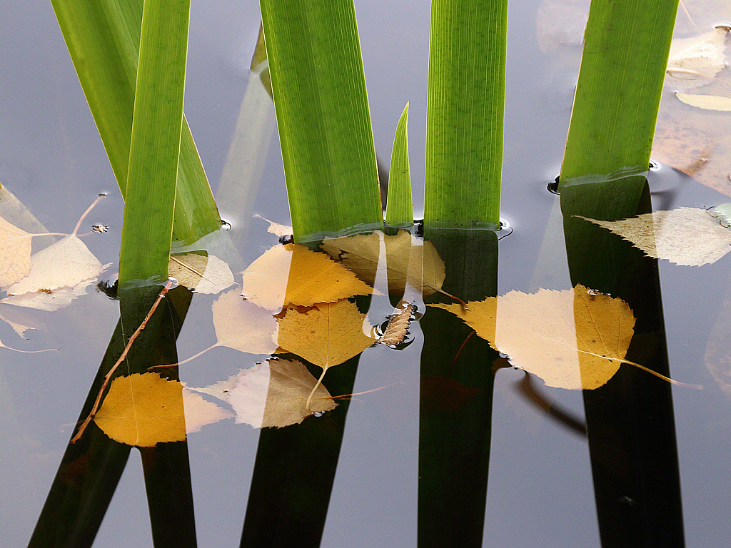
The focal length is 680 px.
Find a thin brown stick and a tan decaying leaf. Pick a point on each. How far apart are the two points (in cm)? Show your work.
Thin brown stick: pixel (118, 362), depth ~ 16.4 cm
Tan decaying leaf: pixel (556, 333), depth ~ 16.5 cm
Difference across the image ~ 10.6 cm
Depth difference = 16.5 - 16.4 = 0.1 cm
Distance = sqrt(difference across the image**2 + depth difference**2) = sqrt(10.6**2 + 0.1**2) = 10.6 cm
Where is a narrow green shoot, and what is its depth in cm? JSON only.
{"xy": [400, 179], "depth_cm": 18.1}
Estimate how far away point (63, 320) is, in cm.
17.3
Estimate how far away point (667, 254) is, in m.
0.186
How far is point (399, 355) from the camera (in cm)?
16.7
